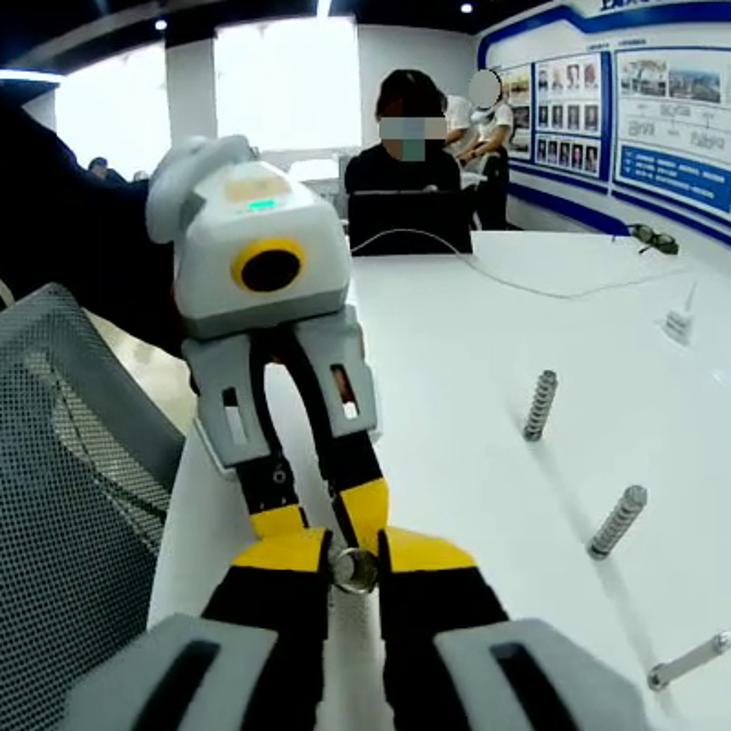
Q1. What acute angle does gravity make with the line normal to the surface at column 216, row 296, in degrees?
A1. 63

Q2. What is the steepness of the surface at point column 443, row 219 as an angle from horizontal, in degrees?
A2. 81

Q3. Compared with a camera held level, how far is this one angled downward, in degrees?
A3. 33

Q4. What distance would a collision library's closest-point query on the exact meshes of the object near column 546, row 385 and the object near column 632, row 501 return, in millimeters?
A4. 100

